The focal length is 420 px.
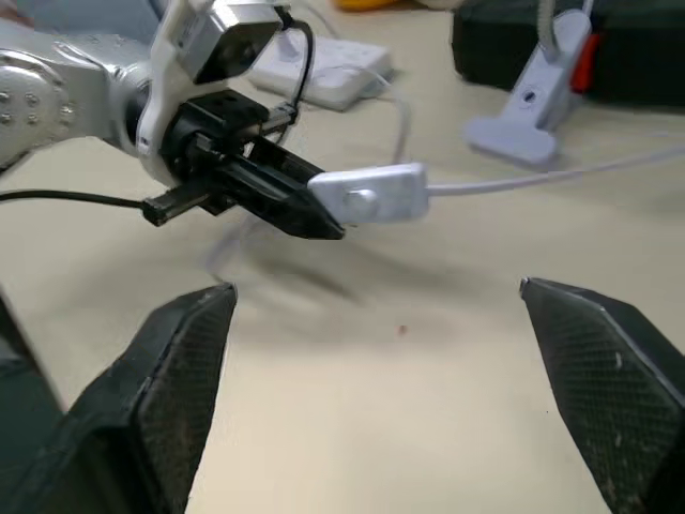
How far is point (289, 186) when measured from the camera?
0.697ft

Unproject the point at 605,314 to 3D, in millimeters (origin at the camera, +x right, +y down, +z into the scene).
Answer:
(46, 10, 71)

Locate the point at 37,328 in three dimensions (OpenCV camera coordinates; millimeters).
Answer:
(-221, 53, 308)

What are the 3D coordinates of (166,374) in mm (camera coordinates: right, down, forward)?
(-26, 18, 64)

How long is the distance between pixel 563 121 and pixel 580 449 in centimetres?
33.7

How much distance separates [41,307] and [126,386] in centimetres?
32.7

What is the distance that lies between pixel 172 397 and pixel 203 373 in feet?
0.04

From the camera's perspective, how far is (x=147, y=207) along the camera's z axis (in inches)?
8.08

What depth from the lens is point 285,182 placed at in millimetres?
214

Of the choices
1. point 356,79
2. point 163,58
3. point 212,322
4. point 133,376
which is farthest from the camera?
point 356,79

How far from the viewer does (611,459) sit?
0.07 m

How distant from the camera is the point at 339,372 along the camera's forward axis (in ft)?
0.77

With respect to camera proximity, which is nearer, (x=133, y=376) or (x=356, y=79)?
(x=133, y=376)

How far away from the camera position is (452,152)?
35.0cm

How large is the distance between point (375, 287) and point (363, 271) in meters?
0.02

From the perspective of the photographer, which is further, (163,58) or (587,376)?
(163,58)

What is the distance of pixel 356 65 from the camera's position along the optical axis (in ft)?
1.44

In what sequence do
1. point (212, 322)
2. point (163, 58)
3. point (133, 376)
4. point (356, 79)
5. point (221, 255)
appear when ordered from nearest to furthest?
1. point (133, 376)
2. point (212, 322)
3. point (163, 58)
4. point (221, 255)
5. point (356, 79)

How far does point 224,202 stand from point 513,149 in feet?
0.73

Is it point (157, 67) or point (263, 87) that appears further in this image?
point (263, 87)

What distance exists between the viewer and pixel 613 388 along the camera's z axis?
0.07 m

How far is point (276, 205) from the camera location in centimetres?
21.1

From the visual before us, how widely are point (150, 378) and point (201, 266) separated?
0.863 feet
